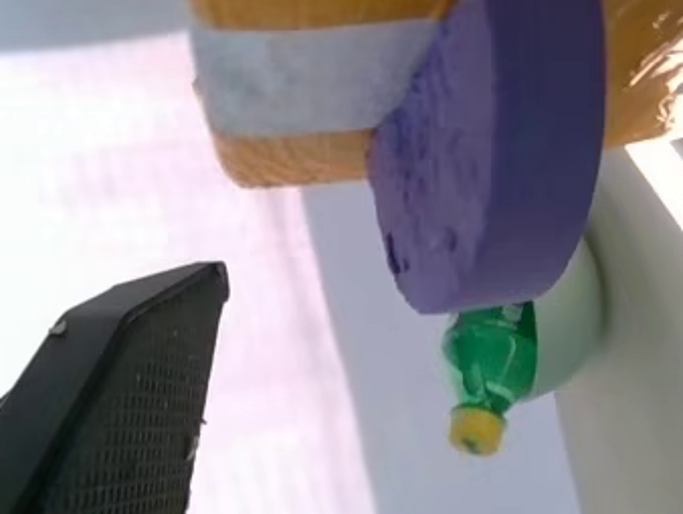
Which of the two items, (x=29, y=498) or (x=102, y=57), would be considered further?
(x=102, y=57)

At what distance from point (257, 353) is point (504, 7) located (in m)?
0.63

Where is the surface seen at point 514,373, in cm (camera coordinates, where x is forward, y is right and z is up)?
(45.3, 9.9, -6.7)

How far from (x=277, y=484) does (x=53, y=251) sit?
284 mm

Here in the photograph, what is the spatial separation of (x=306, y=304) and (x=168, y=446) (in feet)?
2.07

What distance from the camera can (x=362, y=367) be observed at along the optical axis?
71.0 cm

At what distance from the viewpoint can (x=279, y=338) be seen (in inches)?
27.97

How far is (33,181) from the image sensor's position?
74.8 centimetres

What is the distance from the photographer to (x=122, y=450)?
0.07m

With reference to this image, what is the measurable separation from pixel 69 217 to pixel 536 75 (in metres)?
0.70

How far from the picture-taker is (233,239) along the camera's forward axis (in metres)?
0.73

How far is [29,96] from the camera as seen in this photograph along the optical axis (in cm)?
76.3

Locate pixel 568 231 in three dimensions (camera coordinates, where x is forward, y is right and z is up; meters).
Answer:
(0.107, 0.031, 0.003)

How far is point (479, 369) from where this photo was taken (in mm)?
459

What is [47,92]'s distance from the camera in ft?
2.51

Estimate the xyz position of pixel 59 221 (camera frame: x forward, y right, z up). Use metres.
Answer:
(0.740, -0.249, 0.032)

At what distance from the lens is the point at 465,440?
44.6 cm

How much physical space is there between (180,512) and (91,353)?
0.03 meters

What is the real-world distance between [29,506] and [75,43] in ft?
2.56
